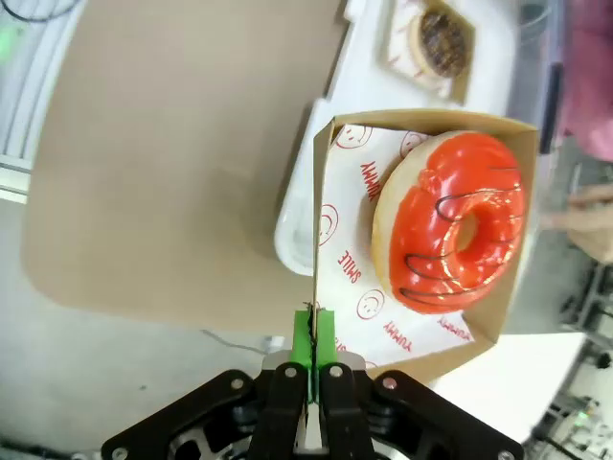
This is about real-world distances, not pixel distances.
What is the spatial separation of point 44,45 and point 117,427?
155.0 centimetres

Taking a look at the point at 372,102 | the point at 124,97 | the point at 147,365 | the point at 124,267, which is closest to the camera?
the point at 124,97

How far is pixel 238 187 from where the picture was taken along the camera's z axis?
13.57 inches

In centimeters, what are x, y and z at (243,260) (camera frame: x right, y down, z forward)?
(-6.8, 2.4, 36.8)

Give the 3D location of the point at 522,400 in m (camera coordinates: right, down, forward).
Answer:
(0.763, 0.575, 0.970)

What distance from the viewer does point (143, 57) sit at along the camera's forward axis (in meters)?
0.268

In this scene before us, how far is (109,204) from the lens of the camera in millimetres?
293

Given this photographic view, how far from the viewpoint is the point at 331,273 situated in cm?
16.9

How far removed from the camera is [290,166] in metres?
0.362

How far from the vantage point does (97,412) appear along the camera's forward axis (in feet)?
3.903

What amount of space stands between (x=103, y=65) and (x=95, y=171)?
10.0 cm

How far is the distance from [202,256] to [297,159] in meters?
0.138

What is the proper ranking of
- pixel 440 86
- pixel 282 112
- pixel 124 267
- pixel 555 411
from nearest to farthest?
pixel 124 267 < pixel 282 112 < pixel 440 86 < pixel 555 411

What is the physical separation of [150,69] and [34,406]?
1.580m

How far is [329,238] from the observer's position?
16.3cm

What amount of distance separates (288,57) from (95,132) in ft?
0.679

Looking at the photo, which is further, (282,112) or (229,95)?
(282,112)

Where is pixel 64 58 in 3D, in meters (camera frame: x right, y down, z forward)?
(-0.224, -0.165, 0.233)

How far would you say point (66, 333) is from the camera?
1.072m

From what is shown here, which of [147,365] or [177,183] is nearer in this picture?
[177,183]

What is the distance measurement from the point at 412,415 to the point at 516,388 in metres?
1.109

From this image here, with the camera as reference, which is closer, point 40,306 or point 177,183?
point 177,183

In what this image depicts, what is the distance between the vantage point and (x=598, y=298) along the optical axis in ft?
10.800
